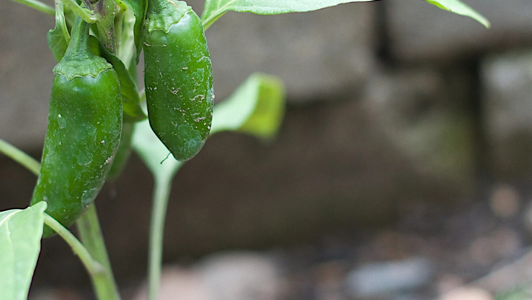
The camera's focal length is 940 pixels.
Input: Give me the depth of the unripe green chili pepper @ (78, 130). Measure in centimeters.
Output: 23.5cm
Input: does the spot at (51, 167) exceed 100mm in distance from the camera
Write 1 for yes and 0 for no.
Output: 1
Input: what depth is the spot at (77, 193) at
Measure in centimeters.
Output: 24.2cm
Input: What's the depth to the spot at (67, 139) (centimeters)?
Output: 23.6cm
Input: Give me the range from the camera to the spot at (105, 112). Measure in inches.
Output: 9.2in
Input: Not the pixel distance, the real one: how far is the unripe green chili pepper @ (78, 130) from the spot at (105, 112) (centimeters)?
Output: 0.8cm
